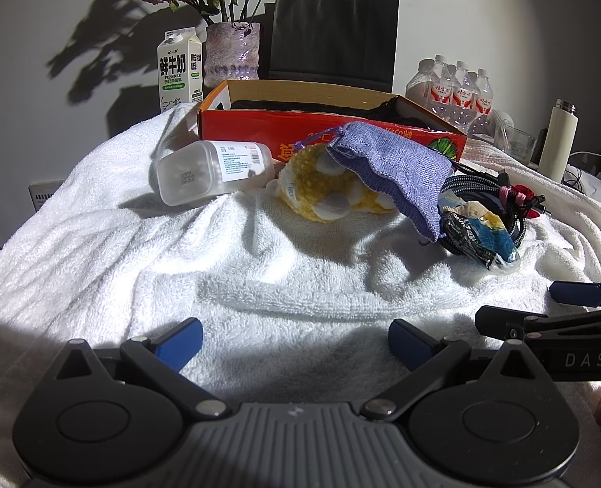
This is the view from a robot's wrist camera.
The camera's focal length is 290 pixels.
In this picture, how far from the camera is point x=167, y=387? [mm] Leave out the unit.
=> 64
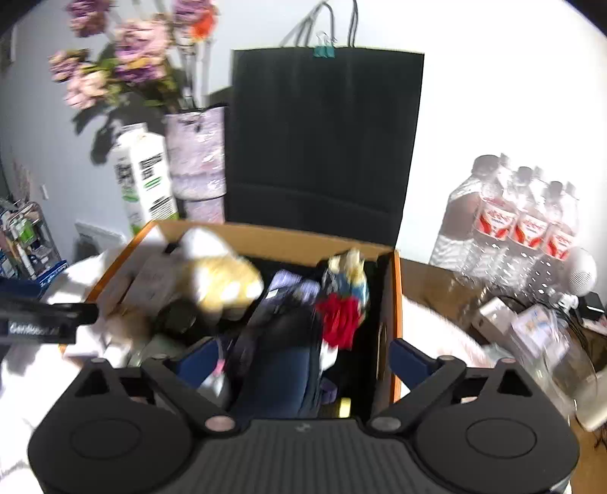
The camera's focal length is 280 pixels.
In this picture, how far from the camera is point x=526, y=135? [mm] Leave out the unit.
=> 272
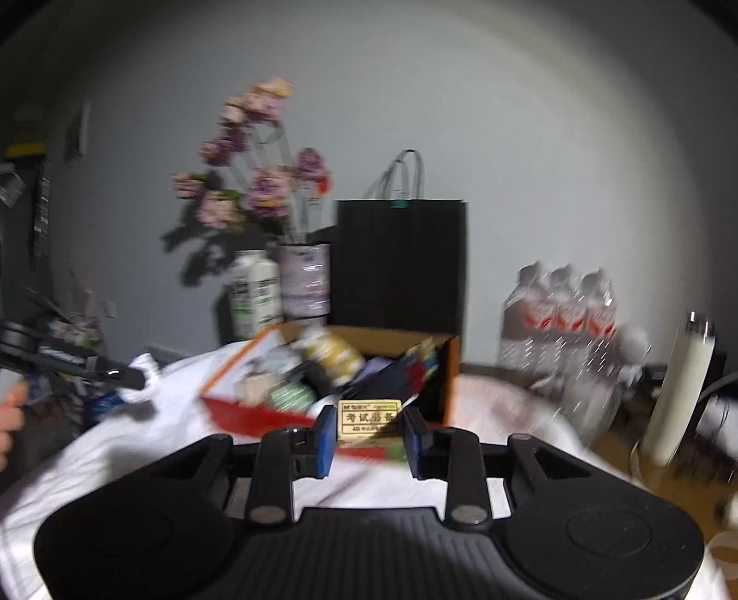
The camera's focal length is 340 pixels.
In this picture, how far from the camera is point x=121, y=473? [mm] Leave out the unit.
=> 330
